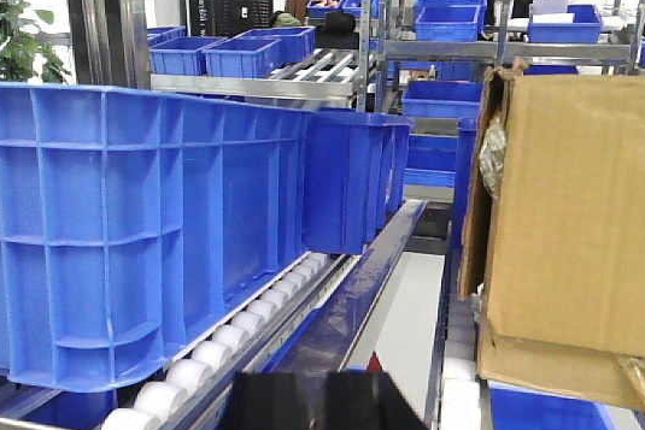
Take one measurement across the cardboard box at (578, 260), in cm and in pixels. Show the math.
Real span ≈ 21.5 cm
Edges: (578, 75), (578, 396)
Span in pixels = 396 - 75 = 321 px
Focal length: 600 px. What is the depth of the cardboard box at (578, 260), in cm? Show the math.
Distance = focal length * real span / span in pixels = 600 * 21.5 / 321 = 40.2 cm
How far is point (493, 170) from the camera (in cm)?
40.6
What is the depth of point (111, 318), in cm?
36.8
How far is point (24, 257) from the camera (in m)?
0.360
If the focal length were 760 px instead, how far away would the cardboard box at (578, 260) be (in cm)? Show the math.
Distance = focal length * real span / span in pixels = 760 * 21.5 / 321 = 50.9 cm
